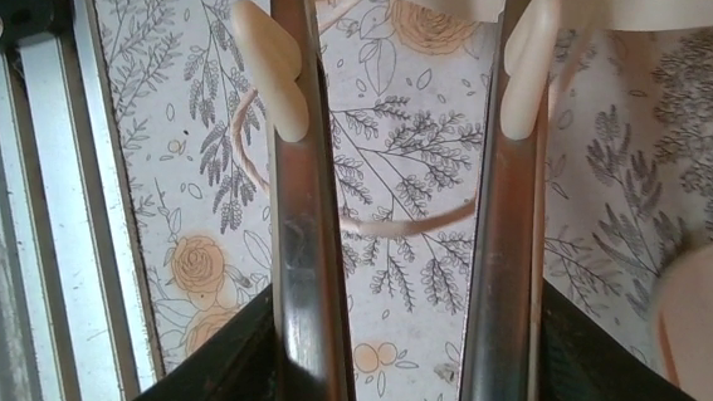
the floral cloth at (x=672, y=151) distance along gripper axis: 10.7 cm
the floral cloth side relative to gripper (left/right): right
